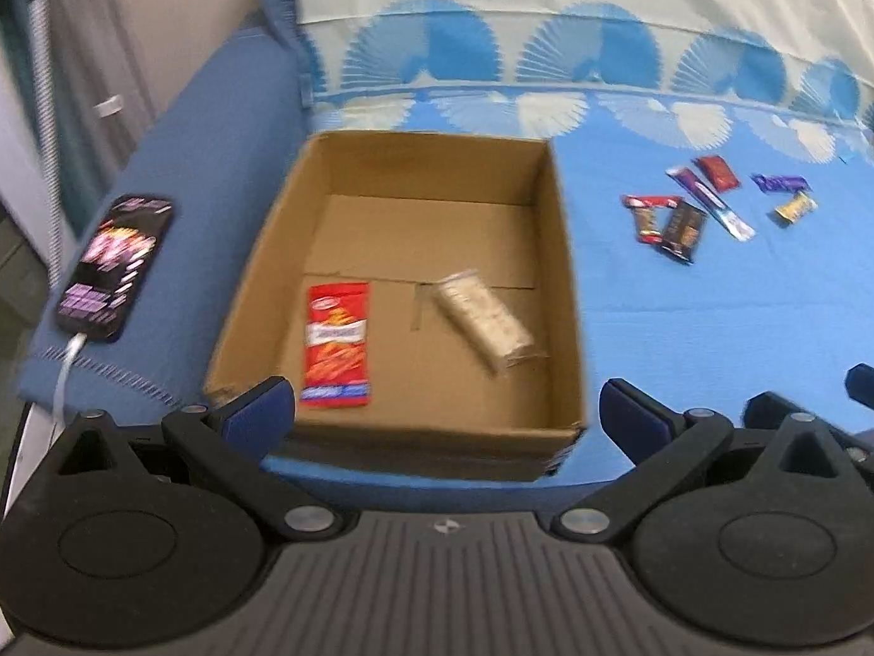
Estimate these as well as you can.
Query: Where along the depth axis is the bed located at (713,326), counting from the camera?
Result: The camera is 49.1 cm from the bed located at (713,326).
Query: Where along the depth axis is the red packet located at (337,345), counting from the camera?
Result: The camera is 44.3 cm from the red packet located at (337,345).
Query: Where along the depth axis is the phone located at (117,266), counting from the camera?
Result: The camera is 33.5 cm from the phone located at (117,266).
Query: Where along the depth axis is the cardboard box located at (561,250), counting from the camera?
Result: The camera is 42.9 cm from the cardboard box located at (561,250).
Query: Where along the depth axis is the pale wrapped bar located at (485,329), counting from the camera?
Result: The camera is 43.5 cm from the pale wrapped bar located at (485,329).
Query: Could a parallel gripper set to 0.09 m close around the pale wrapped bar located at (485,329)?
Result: yes
